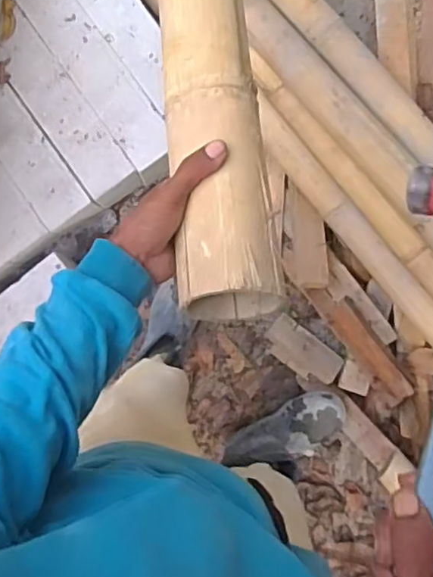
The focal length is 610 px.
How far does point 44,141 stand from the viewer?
1093 mm

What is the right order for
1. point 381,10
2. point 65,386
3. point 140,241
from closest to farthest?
point 65,386, point 140,241, point 381,10

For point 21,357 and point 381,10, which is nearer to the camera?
point 21,357

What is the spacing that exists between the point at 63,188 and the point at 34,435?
2.542 feet

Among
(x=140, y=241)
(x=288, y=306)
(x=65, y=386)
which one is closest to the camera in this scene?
(x=65, y=386)

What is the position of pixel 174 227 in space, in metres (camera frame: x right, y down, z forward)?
(-0.036, -0.053, 0.501)

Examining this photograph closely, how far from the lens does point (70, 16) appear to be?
1086 millimetres

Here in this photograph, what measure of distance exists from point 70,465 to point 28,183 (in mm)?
771

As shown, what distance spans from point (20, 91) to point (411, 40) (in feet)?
2.44

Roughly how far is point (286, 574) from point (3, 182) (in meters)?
0.88

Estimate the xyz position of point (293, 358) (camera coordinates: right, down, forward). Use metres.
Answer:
(0.154, 0.134, 1.303)

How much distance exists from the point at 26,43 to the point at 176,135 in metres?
0.73

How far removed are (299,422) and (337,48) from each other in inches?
28.48

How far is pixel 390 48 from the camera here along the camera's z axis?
1128 millimetres

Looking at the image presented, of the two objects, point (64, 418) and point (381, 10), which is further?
point (381, 10)

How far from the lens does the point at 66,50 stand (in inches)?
42.85

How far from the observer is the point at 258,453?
1152 mm

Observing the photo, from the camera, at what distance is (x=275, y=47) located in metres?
1.04

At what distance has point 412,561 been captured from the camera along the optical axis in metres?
0.35

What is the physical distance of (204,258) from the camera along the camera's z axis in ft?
1.60

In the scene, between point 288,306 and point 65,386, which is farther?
point 288,306

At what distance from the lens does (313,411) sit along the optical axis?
127.2cm

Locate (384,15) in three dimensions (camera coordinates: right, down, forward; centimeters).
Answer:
(31.5, -51.5, 110.4)
